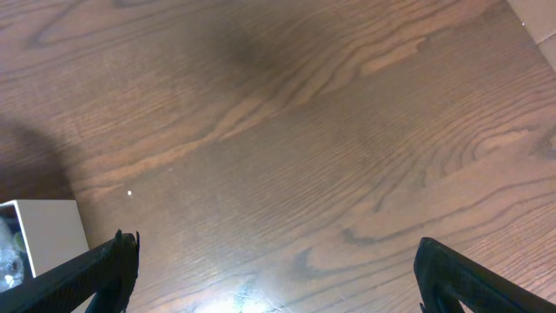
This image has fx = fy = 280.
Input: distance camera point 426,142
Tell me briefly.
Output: 40.2cm from the camera.
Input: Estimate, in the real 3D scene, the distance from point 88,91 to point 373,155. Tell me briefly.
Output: Around 41.0cm, point to point.
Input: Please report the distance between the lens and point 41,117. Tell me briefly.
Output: About 38.4cm from the camera.
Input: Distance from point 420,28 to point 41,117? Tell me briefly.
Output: Estimated: 56.6cm.
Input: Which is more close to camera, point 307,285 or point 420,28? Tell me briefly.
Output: Point 307,285 is in front.
